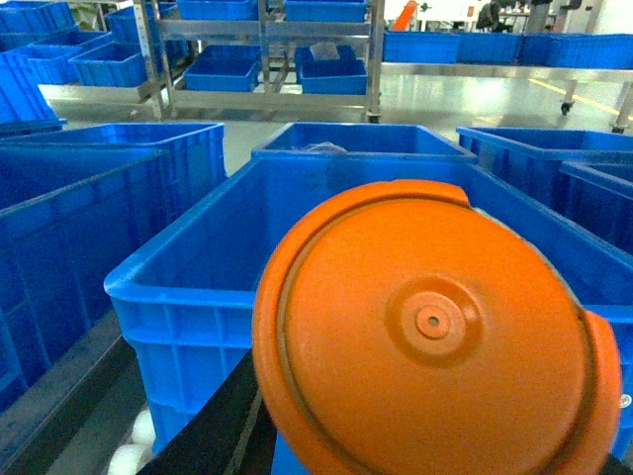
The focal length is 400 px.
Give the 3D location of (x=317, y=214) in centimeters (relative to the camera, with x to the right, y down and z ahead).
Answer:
(-0.1, -0.6, 6.8)

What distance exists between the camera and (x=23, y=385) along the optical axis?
33.7 centimetres

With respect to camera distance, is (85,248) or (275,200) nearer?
(85,248)

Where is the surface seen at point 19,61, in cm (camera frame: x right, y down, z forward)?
(-85.2, -52.0, 111.4)

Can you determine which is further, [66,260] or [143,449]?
[66,260]

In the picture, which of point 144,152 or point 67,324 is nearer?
point 67,324

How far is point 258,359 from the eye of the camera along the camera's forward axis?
0.067 metres

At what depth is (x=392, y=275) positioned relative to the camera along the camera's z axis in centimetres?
6.4

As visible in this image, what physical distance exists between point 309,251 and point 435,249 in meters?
0.021

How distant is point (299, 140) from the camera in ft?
3.342

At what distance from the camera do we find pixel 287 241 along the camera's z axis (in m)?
0.068

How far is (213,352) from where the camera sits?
21.5 centimetres

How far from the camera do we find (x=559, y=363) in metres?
0.063

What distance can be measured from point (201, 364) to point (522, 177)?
2.112 ft

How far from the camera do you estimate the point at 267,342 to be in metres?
0.066

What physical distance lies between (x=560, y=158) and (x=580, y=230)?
13.83 inches

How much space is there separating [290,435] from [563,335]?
48 mm
